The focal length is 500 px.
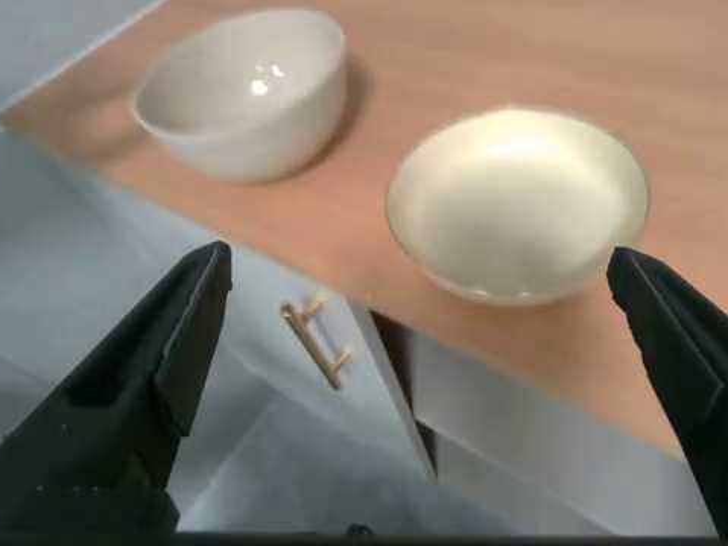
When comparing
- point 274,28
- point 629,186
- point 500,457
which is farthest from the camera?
point 500,457

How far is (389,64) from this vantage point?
383 millimetres

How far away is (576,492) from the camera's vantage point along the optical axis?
0.508m

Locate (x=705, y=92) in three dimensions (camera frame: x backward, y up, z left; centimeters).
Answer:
(-29.1, 11.1, -20.9)

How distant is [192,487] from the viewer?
1.034 metres

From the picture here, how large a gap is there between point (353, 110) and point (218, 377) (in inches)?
29.70

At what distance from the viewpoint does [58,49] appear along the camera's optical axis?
1.909 feet

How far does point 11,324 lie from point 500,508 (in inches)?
29.43

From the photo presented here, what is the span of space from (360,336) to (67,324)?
484mm

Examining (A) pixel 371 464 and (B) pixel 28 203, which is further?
(A) pixel 371 464

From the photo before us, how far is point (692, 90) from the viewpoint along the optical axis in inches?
11.60

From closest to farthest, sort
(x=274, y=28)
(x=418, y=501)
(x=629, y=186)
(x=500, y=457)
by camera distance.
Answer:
(x=629, y=186) → (x=274, y=28) → (x=500, y=457) → (x=418, y=501)

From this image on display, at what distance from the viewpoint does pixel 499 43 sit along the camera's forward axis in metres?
0.370

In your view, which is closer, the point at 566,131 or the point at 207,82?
the point at 566,131

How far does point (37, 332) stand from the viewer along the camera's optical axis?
0.686m

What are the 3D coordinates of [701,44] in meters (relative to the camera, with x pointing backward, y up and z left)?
(-0.319, 0.153, -0.226)

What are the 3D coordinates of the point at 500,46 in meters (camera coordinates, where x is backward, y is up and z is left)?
(-0.367, 0.170, -0.103)

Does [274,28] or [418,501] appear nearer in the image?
[274,28]

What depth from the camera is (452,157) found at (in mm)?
304

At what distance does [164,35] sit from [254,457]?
2.719 feet

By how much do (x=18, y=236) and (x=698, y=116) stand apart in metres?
0.711

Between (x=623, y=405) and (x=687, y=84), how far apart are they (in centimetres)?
21.8

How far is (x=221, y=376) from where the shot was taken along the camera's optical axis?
3.240 feet
